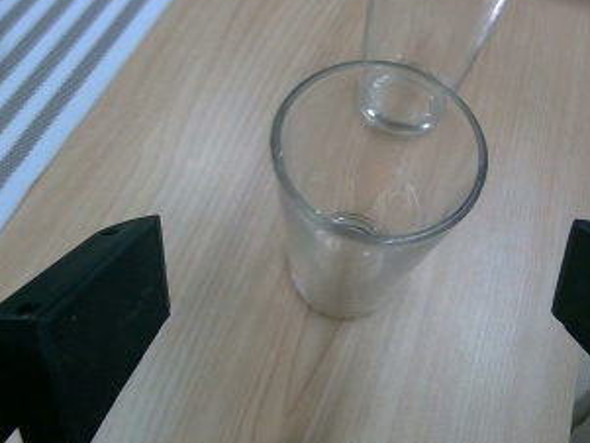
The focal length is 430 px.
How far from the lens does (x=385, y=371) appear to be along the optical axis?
7.93 inches

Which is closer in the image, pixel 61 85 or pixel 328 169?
pixel 328 169

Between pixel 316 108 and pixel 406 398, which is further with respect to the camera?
pixel 406 398

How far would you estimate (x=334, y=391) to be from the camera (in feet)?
0.651

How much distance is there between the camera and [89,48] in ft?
0.929

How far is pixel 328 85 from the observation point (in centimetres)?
13.6

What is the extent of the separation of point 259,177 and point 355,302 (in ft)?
0.323

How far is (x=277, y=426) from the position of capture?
19.3cm

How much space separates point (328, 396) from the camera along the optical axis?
0.198 m

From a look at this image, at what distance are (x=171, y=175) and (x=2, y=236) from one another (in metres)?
0.091

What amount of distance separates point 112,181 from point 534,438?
0.251 meters

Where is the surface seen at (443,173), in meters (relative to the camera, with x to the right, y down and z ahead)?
(0.052, -0.017, 0.146)

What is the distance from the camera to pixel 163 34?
11.33 inches

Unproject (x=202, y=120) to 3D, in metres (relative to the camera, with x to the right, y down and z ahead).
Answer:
(-0.055, -0.061, 0.260)

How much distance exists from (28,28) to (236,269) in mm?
221

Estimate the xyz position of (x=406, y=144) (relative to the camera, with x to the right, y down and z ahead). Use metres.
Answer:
(0.043, -0.029, 0.159)

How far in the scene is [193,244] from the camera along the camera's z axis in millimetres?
229

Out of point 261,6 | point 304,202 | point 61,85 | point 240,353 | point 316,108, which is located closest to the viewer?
point 304,202

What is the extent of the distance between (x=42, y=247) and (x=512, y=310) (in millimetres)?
246

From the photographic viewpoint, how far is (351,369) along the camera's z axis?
202 millimetres

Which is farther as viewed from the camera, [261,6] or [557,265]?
[261,6]

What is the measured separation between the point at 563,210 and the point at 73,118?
292 mm

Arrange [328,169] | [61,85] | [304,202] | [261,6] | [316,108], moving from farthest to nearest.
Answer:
[261,6] → [61,85] → [328,169] → [316,108] → [304,202]
